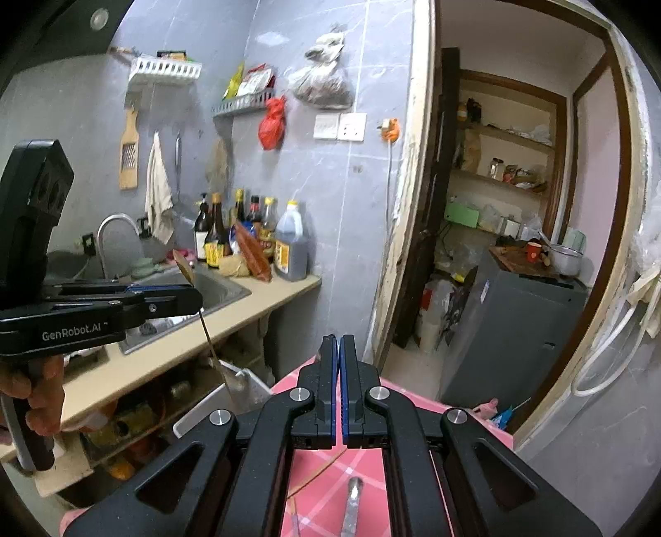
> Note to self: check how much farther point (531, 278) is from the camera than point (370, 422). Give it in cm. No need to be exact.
74cm
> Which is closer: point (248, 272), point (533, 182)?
point (248, 272)
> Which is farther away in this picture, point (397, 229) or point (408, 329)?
point (408, 329)
